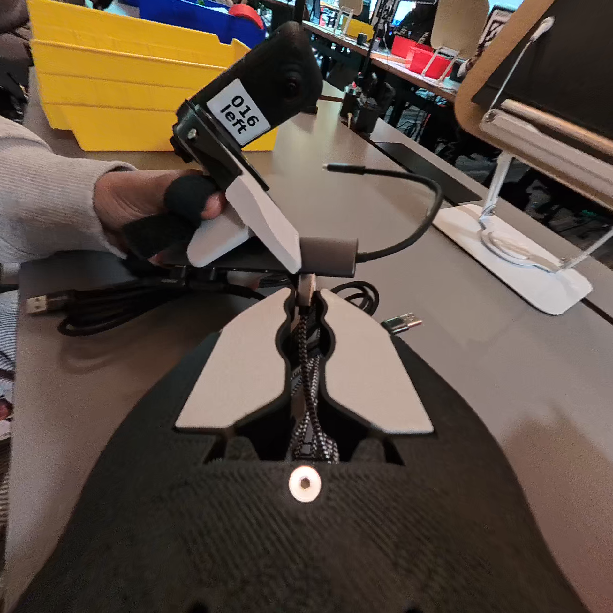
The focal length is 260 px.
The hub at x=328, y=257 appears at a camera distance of 13.8 cm.
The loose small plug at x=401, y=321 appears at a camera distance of 20.3 cm.
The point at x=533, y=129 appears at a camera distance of 27.1 cm.
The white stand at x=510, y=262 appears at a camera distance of 37.7 cm.
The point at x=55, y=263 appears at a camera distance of 21.5 cm.
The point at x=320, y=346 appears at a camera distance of 11.3 cm.
